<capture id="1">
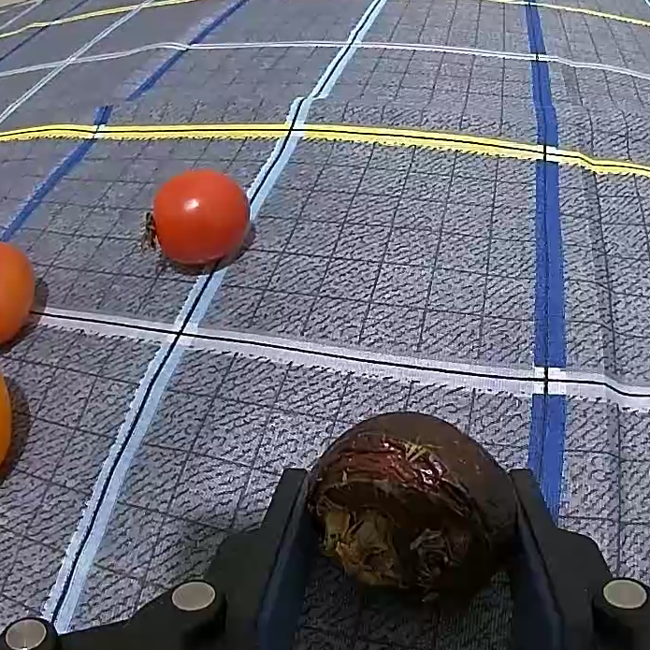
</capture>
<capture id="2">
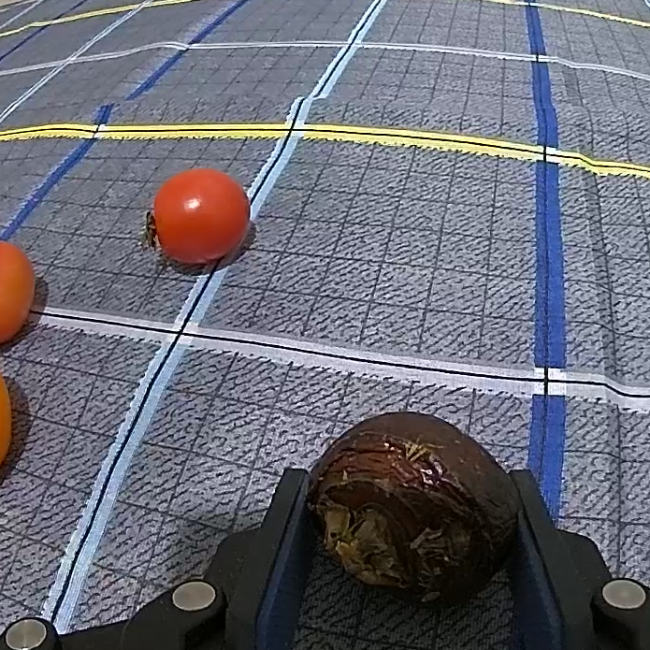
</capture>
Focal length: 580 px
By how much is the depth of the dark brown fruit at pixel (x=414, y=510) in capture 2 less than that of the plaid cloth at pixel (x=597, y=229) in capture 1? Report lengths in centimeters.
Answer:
9.5cm.
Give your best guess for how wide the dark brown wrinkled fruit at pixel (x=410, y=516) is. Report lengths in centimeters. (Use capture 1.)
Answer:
Approximately 3.7cm.
